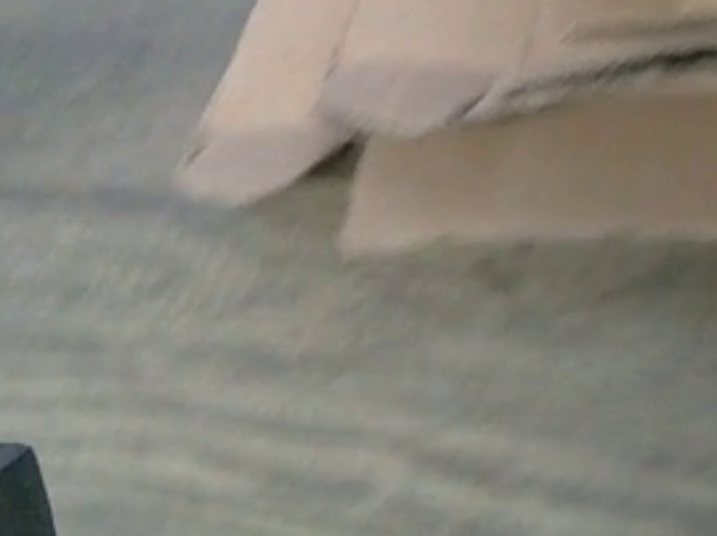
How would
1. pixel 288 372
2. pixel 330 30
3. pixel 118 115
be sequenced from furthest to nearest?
1. pixel 118 115
2. pixel 330 30
3. pixel 288 372

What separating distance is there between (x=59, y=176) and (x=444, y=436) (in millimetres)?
185

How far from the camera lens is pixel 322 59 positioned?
0.324 metres

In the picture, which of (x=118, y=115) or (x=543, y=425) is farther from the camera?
(x=118, y=115)

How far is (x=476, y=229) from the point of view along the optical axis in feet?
0.802

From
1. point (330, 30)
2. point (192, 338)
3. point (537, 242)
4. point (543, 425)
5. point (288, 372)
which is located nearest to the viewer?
point (543, 425)

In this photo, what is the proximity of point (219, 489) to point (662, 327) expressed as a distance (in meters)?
0.117

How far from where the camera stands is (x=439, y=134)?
27.9cm

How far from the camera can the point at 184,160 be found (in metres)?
0.308

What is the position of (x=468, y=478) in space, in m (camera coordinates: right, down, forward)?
(0.025, 0.047, 0.239)

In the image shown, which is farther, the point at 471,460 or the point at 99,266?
the point at 99,266

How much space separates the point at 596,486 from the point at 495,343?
0.145ft

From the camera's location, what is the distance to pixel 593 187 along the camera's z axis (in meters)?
0.236

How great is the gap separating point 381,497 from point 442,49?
0.124m

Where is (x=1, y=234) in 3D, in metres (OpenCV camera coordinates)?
(-0.119, -0.012, 0.368)

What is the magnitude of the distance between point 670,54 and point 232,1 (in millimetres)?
204

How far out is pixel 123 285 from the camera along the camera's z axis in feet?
1.070

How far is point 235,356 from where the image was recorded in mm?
290

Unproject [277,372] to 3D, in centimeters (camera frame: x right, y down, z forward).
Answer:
(-2.0, 2.7, 28.1)

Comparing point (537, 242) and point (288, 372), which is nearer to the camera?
point (537, 242)

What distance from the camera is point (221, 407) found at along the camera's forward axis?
0.934ft

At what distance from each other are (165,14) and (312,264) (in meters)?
0.145

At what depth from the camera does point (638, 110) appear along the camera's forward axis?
0.247 meters
